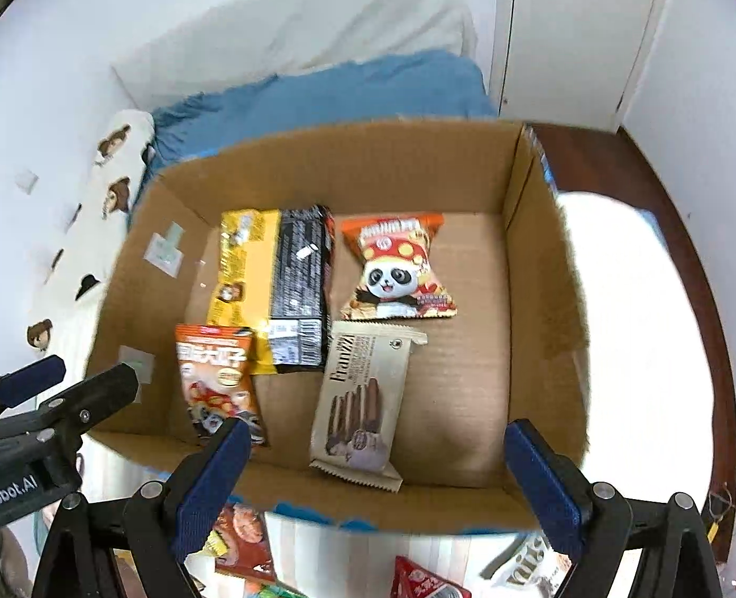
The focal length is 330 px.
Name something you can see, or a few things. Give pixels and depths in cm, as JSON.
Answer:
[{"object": "cookie pack", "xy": [362, 392], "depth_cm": 26.1}, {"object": "red triangle snack", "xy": [428, 595], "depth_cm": 17.7}, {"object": "small panda bag", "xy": [397, 272], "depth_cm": 27.6}, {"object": "box", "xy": [543, 299], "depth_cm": 21.4}, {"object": "seed bag", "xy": [217, 378], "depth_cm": 27.6}]

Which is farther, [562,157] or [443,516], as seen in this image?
[562,157]

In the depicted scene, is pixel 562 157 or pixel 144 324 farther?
pixel 562 157

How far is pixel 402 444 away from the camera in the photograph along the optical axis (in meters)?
0.256

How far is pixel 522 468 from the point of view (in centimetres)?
8.5

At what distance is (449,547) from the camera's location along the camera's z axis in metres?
0.221

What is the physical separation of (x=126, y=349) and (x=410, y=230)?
0.320 meters

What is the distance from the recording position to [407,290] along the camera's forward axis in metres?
0.277

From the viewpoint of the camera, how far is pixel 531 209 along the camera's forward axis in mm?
233

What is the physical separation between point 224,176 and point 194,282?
148 millimetres

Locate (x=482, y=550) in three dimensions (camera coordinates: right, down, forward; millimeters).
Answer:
(102, 222, 212)

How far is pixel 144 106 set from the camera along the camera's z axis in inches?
53.45

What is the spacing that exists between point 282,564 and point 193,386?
0.670ft

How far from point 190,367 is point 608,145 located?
8.577 ft

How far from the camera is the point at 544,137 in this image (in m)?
1.715

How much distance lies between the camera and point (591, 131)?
171.9cm

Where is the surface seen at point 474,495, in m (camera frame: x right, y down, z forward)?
(0.081, 0.149, 0.205)

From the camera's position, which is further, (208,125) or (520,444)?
(208,125)
